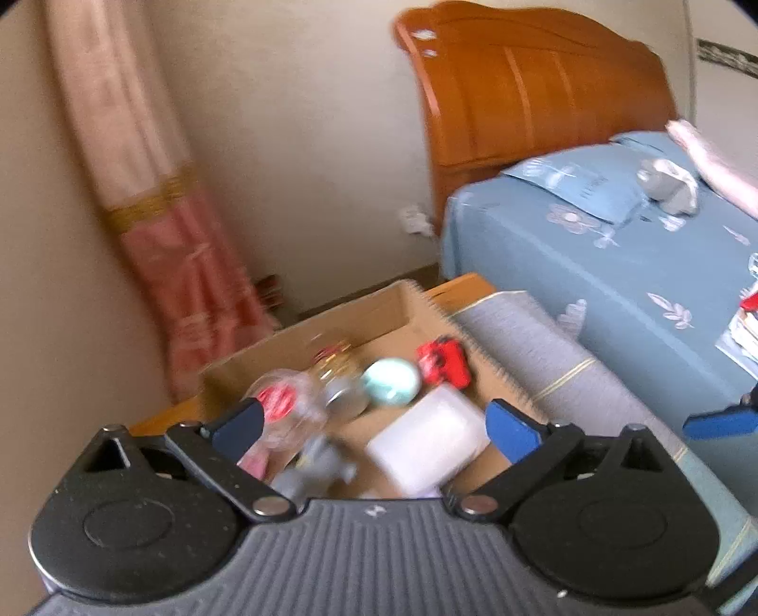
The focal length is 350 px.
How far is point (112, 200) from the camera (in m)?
0.55
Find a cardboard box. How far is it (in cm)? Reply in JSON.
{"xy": [391, 321], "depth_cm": 41.5}
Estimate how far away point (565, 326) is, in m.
0.73
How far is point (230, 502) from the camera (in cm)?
6.2
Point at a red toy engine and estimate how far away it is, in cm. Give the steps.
Pixel: (443, 362)
Endpoints: (421, 372), (466, 358)
Size in the image = √((466 − 421)² + (372 − 358)²) = 47 px
Physical size ≈ 4.3 cm
Depth = focal length × physical size / size in the image = 350 × 4.3 / 47 = 32.0 cm
